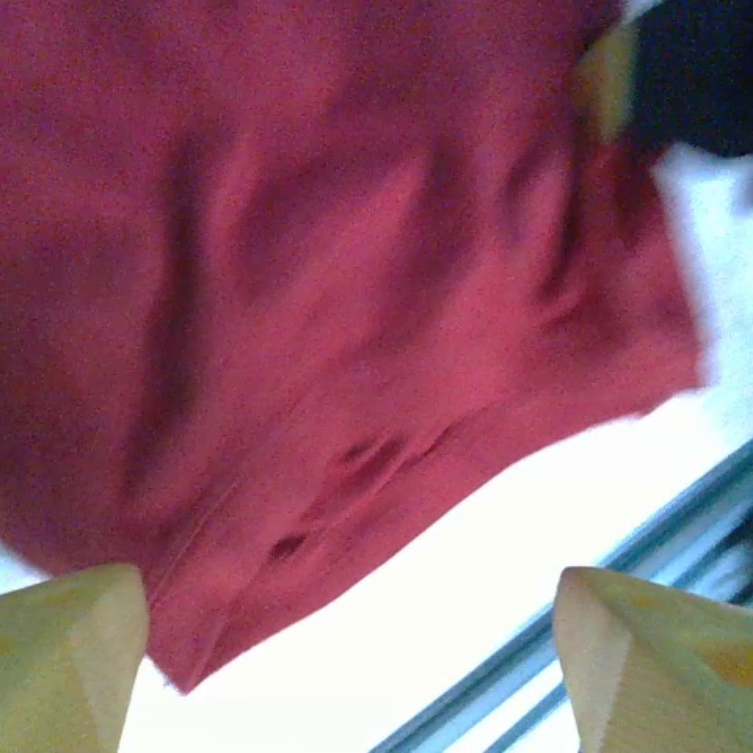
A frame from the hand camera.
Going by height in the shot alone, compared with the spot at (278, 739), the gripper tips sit higher.
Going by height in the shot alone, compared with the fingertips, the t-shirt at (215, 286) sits higher.
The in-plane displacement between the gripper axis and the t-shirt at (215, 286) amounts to 0.04 m to the left and 0.02 m up.
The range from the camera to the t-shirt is 0.16 m.
